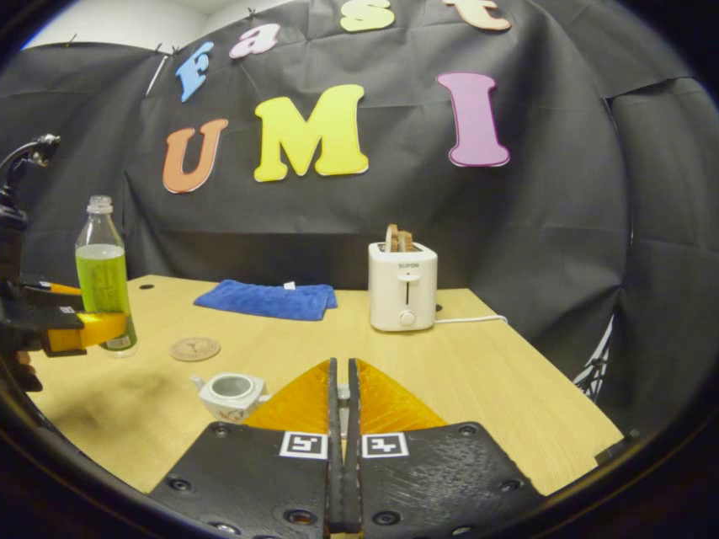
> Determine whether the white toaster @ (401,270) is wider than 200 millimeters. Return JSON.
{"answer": false}
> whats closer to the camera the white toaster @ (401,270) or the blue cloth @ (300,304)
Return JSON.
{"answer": "white toaster"}
